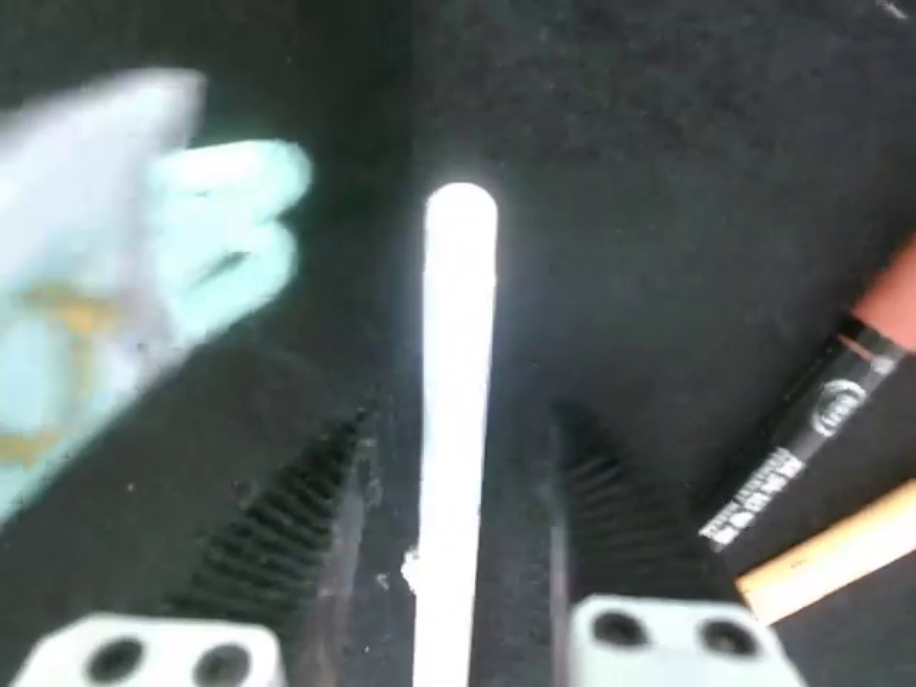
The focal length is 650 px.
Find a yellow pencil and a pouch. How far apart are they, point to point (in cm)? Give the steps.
Yellow pencil: pixel (837, 550), depth ≈ 14.1 cm
Pouch: pixel (100, 286), depth ≈ 12.5 cm
Difference in the image plane ≈ 16.1 cm
Depth difference = 14.1 - 12.5 = 1.6 cm
Distance = √(difference in the image plane² + depth difference²) = √(16.1² + 1.6²) = 16.2 cm
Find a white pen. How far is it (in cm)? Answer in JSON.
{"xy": [458, 329], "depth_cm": 11.4}
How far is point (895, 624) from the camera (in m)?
0.156
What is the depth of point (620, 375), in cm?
13.2
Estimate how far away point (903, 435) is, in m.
0.136
